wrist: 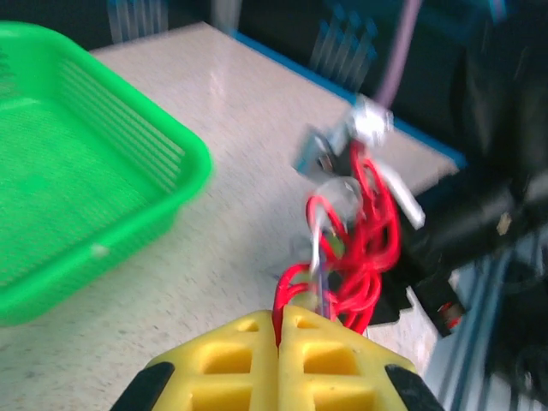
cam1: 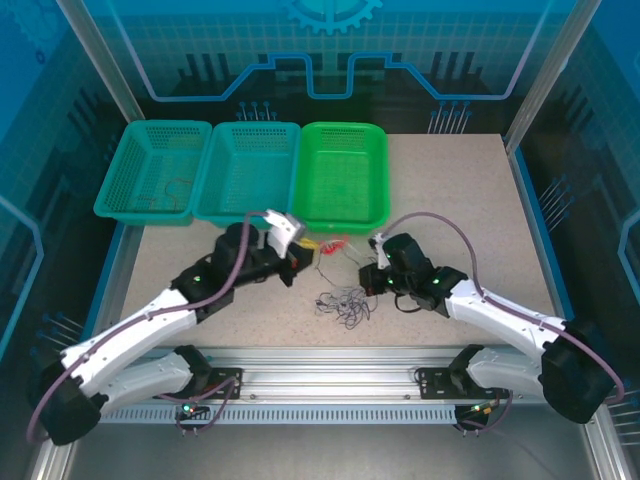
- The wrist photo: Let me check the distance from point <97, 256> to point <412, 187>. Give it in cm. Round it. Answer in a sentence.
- Between point <97, 256> and point <412, 187>, the distance is 46 cm.
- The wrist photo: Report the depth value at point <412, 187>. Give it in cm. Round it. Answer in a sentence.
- Looking through the camera, point <412, 187> is about 54 cm away.
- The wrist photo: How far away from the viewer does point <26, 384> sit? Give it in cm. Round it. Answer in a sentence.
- The camera sees point <26, 384> at a depth of 26 cm.
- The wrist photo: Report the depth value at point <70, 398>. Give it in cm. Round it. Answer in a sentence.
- Point <70, 398> is at a depth of 26 cm.
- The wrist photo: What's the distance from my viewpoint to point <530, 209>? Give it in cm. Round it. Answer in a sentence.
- The image puts point <530, 209> at a depth of 18 cm.
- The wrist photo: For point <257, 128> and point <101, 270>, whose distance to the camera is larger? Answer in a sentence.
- Out of point <257, 128> and point <101, 270>, the one further from the camera is point <257, 128>.
